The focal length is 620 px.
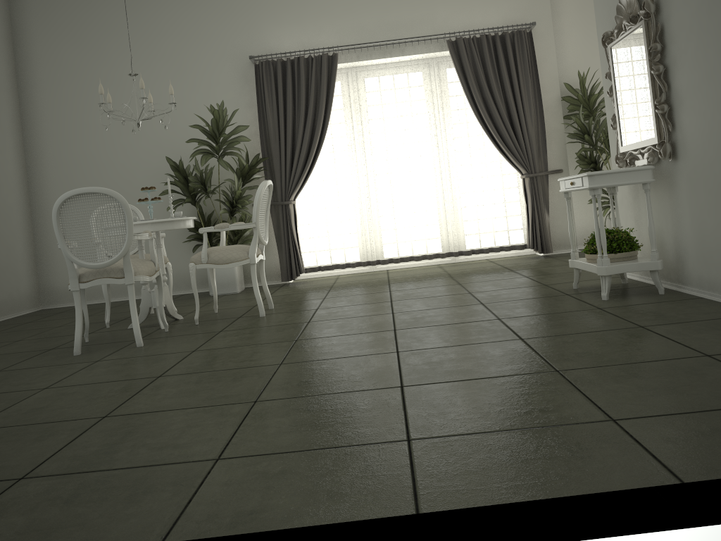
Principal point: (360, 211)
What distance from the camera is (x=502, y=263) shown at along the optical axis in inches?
270

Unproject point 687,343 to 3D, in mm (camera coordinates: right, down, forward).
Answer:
(1389, 559, 2640)

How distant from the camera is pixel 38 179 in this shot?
745cm

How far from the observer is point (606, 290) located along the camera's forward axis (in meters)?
3.88

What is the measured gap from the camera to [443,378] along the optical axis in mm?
2515

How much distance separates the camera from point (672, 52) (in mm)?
3721

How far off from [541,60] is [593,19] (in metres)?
0.96

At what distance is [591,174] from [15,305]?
6.25m

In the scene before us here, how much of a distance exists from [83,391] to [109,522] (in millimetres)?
1599

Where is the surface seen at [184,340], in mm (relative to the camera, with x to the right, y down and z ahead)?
(-1160, 850, 4103)

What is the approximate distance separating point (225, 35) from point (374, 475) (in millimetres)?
6576

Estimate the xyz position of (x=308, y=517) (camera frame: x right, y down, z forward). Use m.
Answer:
(-0.12, 0.72, 1.46)

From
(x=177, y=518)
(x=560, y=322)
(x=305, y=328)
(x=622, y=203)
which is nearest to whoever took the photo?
(x=177, y=518)

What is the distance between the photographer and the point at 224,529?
1.45 m

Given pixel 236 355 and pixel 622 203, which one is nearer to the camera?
pixel 236 355

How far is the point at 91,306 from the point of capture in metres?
7.06

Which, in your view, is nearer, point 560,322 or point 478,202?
point 560,322

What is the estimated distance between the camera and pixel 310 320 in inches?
172

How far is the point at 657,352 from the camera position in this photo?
100 inches

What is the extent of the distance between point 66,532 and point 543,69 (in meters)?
6.86

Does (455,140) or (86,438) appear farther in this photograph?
(455,140)

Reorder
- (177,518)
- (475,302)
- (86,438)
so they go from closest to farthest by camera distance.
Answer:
(177,518), (86,438), (475,302)

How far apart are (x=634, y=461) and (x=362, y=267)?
604 centimetres
